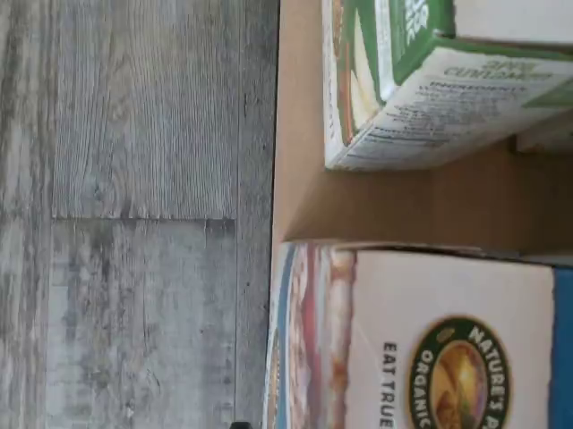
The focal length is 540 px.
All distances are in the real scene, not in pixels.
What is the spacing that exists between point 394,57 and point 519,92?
0.035 meters

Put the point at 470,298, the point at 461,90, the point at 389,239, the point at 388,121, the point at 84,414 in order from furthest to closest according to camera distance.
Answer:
the point at 84,414 → the point at 389,239 → the point at 388,121 → the point at 461,90 → the point at 470,298

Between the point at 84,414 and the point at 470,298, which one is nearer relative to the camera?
the point at 470,298

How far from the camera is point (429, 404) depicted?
0.109 m

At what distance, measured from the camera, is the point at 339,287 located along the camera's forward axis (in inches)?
4.42

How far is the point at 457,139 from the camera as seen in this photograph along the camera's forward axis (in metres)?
0.212

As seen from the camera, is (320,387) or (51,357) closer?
(320,387)

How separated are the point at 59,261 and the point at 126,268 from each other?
0.047 meters

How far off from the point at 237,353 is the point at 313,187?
5.71 inches

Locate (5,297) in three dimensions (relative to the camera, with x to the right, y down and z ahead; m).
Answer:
(-0.204, 0.052, 0.385)

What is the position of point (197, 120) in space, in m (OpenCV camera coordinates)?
(-0.071, -0.076, 0.394)

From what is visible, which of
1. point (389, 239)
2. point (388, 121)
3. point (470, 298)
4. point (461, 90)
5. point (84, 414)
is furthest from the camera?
point (84, 414)

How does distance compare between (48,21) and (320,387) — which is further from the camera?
(48,21)

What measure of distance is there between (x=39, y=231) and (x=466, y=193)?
29.1 cm

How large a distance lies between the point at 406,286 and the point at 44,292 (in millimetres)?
341

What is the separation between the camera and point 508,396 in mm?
110

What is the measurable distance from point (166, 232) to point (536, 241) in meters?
0.244

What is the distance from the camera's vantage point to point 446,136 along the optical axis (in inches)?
8.04

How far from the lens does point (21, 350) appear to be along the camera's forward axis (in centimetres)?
38.3

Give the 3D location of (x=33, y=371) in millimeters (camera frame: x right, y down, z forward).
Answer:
(-183, 103, 382)

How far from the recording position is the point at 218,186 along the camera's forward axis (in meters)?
0.391

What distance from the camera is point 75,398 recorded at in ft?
1.252

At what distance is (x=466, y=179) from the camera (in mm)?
314
